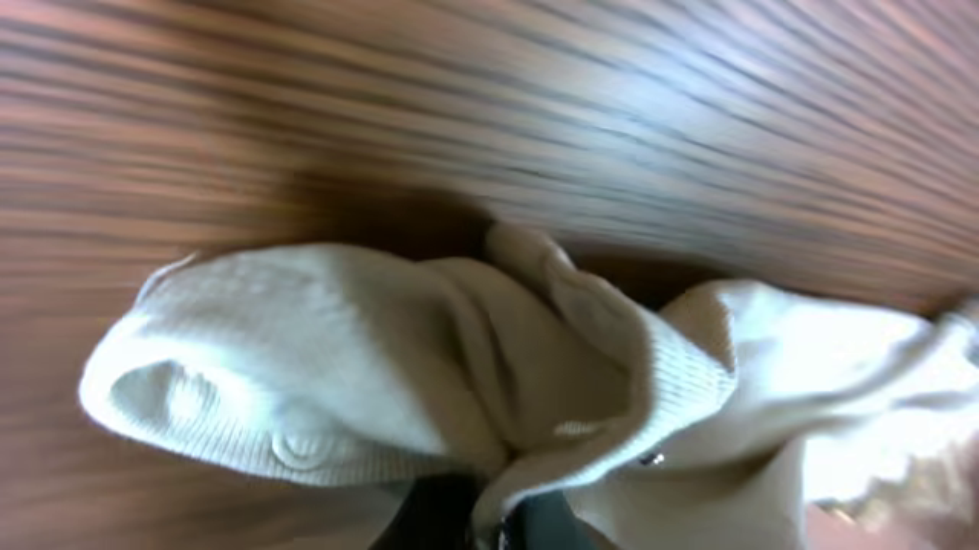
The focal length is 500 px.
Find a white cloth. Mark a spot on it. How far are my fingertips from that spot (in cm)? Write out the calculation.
Where the fingertips would meet: pixel (486, 452), depth ≈ 9.5 cm
White cloth: pixel (311, 364), depth ≈ 6.6 cm
Forward = object depth - fingertip depth = 6.6 - 9.5 = -2.9 cm
Right of the fingertips ≈ -2.3 cm
Down from the fingertips ≈ -2.2 cm
Total distance = √(forward² + right² + down²) = √((-2.9)² + (-2.3)² + (-2.2)²) = 4.3 cm
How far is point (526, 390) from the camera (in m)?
0.083
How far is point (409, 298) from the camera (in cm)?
7.2
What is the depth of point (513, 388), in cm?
8.3
